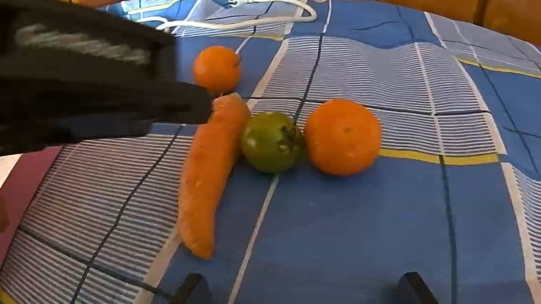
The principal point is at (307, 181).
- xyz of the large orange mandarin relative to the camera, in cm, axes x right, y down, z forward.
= (2.0, -2.7, 14.0)
